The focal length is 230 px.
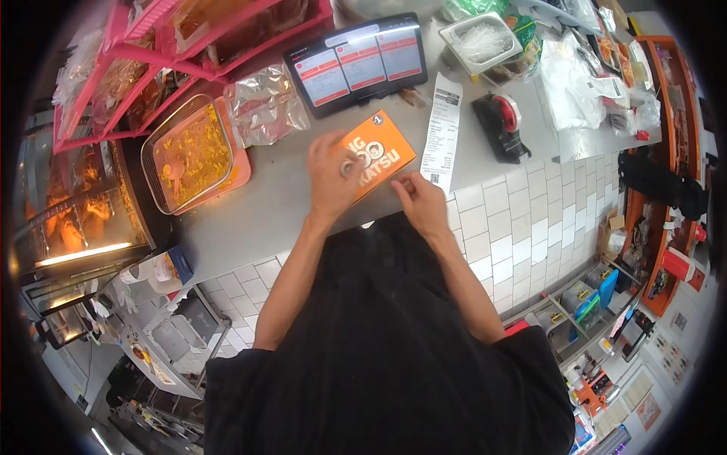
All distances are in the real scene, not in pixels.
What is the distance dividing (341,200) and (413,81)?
11.47 inches

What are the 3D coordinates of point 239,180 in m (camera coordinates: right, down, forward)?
(-0.299, -0.098, 0.471)

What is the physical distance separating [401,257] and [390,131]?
23.1 centimetres

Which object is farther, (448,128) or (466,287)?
(448,128)

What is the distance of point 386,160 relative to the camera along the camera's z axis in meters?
0.422

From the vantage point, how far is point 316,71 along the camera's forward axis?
0.352m

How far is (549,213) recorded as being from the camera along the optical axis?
4.835 feet

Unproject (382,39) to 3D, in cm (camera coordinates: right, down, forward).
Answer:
(2.3, -33.0, 32.5)

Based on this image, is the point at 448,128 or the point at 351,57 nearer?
the point at 351,57

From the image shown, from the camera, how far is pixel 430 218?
0.382m

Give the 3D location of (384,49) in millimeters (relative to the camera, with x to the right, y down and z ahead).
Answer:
(27, -319, 343)

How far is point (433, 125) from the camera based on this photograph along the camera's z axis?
446 mm

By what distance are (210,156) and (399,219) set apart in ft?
1.562

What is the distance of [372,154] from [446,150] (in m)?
0.175

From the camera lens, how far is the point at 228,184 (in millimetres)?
469

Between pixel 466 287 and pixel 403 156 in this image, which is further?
pixel 403 156

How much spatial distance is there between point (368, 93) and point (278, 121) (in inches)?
7.70

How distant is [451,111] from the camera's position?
439 millimetres

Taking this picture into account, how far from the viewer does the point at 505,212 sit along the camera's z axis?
1.500 m

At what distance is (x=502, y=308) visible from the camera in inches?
62.18

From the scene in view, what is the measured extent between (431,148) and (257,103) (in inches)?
15.44
